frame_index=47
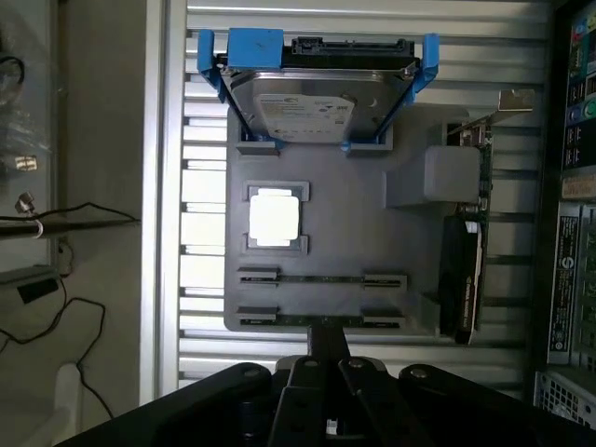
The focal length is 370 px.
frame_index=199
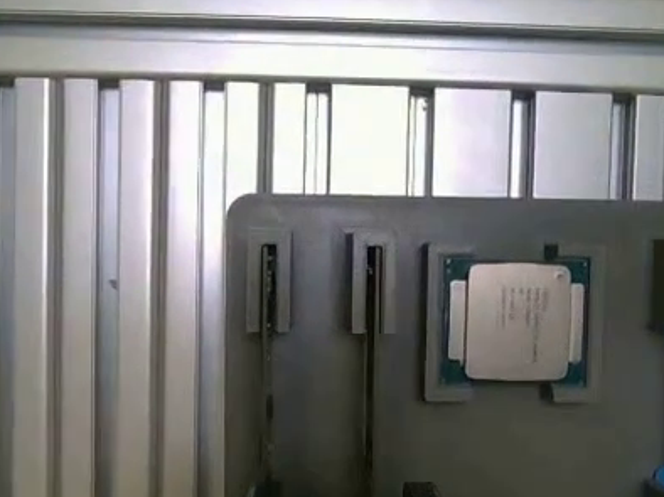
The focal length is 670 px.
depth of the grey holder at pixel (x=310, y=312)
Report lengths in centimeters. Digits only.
24.7
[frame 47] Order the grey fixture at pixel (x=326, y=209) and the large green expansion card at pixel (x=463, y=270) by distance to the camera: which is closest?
large green expansion card
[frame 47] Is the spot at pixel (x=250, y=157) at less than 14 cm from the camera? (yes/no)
no
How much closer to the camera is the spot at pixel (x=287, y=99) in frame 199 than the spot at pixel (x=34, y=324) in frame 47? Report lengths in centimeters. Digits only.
95.1
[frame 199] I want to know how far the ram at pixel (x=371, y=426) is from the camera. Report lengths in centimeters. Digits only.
24.4
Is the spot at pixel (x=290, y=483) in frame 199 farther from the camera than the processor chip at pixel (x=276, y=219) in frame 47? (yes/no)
no
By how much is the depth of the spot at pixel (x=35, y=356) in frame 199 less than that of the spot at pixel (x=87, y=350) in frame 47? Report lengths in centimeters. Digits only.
96.1
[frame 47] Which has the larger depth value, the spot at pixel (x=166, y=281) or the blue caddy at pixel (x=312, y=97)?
spot at pixel (x=166, y=281)
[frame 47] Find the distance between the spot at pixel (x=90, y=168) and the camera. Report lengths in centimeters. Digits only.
118.0
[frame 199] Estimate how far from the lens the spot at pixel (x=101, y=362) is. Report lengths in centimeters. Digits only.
25.2
